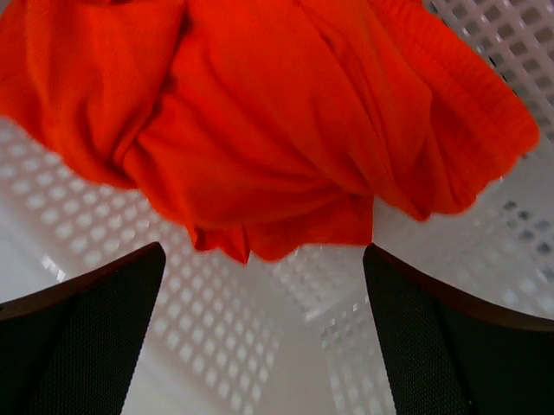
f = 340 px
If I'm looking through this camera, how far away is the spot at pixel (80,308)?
8.7 cm
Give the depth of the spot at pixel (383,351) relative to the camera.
12.3 cm
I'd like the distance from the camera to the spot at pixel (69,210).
19.3 cm
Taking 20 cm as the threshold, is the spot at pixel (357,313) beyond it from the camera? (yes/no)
Yes
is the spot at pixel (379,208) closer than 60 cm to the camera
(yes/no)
Yes
